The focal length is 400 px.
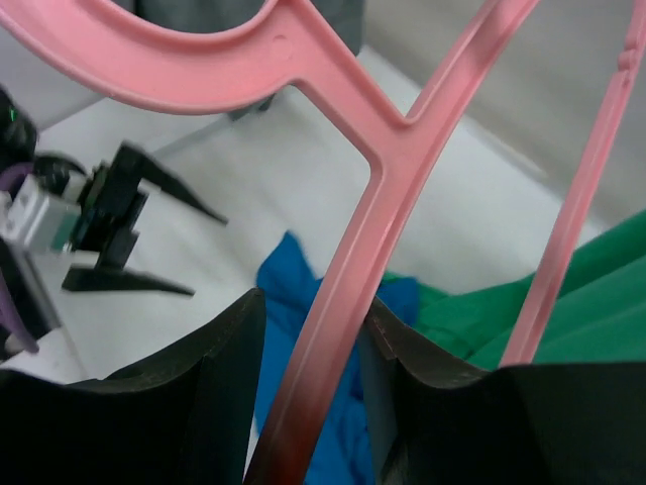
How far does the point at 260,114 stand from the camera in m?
0.712

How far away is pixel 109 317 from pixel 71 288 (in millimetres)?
266

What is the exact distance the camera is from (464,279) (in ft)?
1.845

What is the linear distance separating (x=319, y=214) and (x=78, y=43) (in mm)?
547

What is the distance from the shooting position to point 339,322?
4.30 inches

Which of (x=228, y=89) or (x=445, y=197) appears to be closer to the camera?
(x=228, y=89)

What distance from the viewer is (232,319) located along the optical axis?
0.109m

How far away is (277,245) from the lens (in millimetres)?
599

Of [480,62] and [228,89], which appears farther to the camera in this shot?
[480,62]

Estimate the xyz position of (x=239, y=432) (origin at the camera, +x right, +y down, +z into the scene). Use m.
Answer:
(-0.022, 0.047, 0.100)

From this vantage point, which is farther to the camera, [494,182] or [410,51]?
[410,51]

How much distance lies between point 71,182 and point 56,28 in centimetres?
29.3

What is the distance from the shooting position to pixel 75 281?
0.326m

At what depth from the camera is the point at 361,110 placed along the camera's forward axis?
0.107 m

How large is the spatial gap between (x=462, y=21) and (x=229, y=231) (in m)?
0.476

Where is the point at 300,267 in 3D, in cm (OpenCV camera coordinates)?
(-3.5, 3.1, 56.4)

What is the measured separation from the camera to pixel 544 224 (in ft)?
1.949

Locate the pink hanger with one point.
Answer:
(399, 182)
